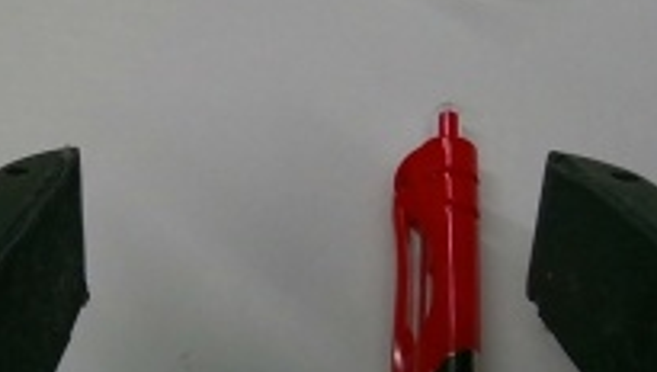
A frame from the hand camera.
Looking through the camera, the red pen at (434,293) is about 13 centimeters away.
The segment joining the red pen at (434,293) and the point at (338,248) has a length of 2 centimeters.
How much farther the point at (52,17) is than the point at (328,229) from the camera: 4 centimeters.
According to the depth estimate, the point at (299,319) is 13 centimeters from the camera.
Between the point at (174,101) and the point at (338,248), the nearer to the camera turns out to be the point at (338,248).
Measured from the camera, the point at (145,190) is 15 centimeters away.
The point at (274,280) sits 14 centimeters from the camera.
